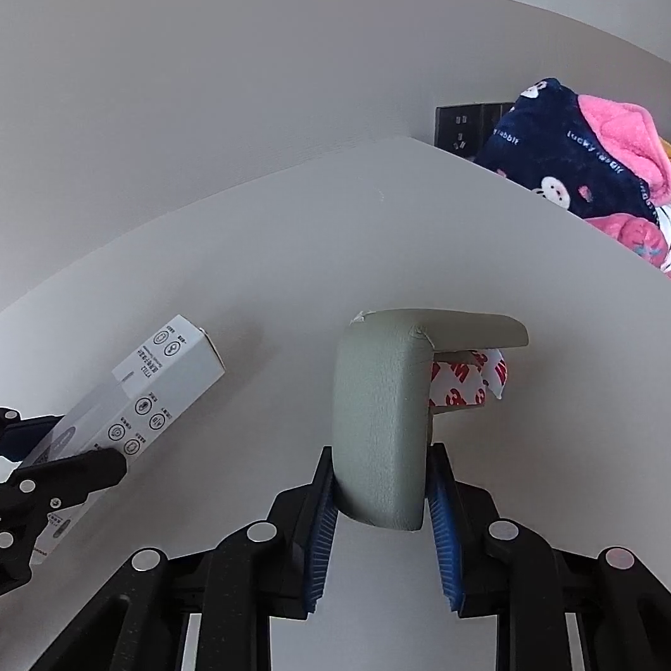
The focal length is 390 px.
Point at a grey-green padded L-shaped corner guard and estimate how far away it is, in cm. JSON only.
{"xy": [385, 351], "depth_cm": 9.4}
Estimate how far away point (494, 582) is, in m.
0.07
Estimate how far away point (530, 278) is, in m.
0.26
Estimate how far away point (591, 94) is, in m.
0.59
